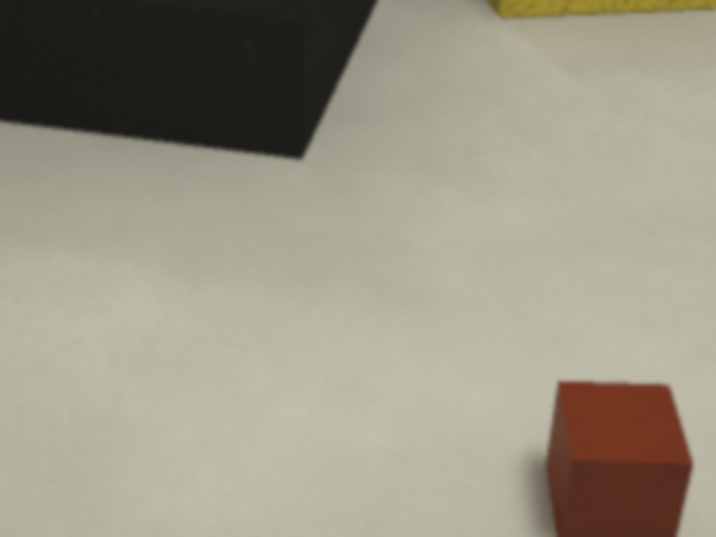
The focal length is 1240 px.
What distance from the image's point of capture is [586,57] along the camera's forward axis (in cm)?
48.2

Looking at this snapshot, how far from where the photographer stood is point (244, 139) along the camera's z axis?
1.332 ft

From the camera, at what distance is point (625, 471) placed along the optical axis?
0.853 ft

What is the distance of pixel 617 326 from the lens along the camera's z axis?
13.33 inches

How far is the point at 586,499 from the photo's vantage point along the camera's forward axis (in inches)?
10.42

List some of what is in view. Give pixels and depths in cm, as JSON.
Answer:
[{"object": "cube", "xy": [617, 466], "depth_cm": 25.9}]

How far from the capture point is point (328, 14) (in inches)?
16.31

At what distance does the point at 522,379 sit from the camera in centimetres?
31.9

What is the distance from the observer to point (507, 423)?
0.30m
